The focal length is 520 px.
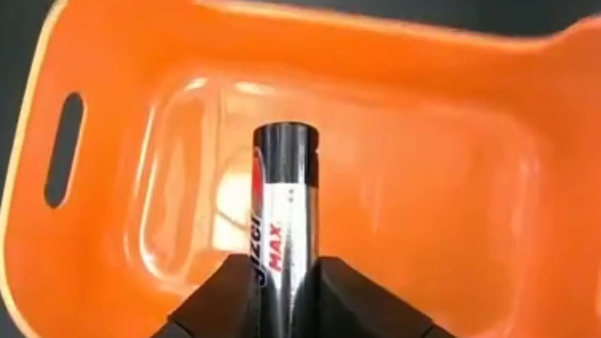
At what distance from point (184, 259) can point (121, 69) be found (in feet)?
0.215

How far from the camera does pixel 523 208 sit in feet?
0.566

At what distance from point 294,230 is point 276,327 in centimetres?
1.8

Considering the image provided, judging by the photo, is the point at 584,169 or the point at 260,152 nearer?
the point at 260,152

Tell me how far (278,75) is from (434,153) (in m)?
0.058

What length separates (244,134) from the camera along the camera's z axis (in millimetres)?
178

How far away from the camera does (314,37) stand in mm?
155

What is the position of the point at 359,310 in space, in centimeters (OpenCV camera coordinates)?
(0.9, 2.2, 7.9)

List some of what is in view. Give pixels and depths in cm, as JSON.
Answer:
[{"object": "orange tray", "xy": [472, 158], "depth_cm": 17.5}]

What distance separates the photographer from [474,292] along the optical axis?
17.0cm

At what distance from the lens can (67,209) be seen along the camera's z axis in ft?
0.484

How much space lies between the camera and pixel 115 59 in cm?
15.4

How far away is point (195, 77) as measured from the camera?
178mm

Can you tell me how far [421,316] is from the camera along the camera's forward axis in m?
0.078

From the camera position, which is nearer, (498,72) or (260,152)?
(260,152)

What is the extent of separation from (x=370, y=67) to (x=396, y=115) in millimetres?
20

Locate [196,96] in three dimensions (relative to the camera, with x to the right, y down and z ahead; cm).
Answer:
(-3.6, -2.5, 17.9)

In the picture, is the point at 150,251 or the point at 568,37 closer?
the point at 568,37
